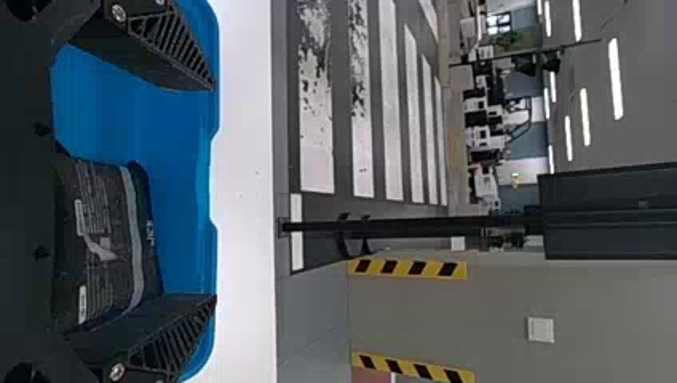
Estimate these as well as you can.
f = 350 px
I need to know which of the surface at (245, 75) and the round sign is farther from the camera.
I'd need a view that shows the round sign, and this one doesn't.
Is it the black package or the surface at (597, 201) that's closer to the camera?
That would be the black package.
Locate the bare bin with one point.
I can't tell, because I don't see any bare bin.
Quick one: depth of the surface at (641, 130)? No need to be exact.
Maybe 3.9 metres.
